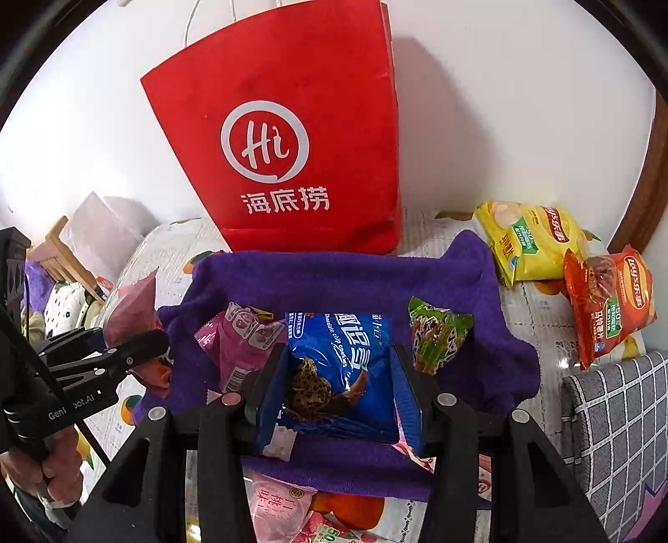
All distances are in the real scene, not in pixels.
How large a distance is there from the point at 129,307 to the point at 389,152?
0.751 feet

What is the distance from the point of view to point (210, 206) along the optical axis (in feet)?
0.886

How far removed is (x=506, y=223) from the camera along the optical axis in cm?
23.6

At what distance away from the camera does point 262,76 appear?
0.140 metres

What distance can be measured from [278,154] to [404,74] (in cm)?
17.8

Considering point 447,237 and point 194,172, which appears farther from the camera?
point 447,237

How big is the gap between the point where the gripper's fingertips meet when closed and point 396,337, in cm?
11.5

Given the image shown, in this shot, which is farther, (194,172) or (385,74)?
(194,172)

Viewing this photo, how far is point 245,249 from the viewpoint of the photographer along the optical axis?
0.319 m

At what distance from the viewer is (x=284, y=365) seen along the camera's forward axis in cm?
10.5

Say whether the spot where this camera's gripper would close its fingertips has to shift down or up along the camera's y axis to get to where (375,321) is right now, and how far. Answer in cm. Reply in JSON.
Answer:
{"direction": "up", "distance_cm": 1.9}

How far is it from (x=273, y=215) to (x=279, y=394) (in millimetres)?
211

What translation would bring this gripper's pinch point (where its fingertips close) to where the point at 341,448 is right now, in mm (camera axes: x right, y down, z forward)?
(1, 96, 49)

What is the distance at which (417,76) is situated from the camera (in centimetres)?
21.1

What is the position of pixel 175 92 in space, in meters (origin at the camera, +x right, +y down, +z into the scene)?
(-0.147, -0.173, 0.146)

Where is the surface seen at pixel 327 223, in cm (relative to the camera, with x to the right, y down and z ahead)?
(-1.1, -6.3, 26.0)

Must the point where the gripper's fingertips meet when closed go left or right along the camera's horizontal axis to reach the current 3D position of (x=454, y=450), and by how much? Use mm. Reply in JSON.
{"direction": "right", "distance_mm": 30}

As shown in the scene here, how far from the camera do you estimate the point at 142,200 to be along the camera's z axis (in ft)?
1.364

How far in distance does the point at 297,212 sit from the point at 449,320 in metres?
0.177

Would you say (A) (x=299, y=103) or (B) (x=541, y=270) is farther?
(B) (x=541, y=270)

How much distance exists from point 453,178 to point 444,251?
11.1 centimetres

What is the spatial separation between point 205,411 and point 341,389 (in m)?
0.057

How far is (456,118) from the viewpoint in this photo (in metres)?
0.241

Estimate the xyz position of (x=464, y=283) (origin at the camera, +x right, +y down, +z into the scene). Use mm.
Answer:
(123, -1, 232)

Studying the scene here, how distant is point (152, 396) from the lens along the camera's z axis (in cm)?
19.0

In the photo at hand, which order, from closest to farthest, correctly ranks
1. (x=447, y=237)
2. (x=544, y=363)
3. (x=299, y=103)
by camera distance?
(x=299, y=103) < (x=544, y=363) < (x=447, y=237)

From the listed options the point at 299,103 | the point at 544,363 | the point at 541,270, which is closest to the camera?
the point at 299,103
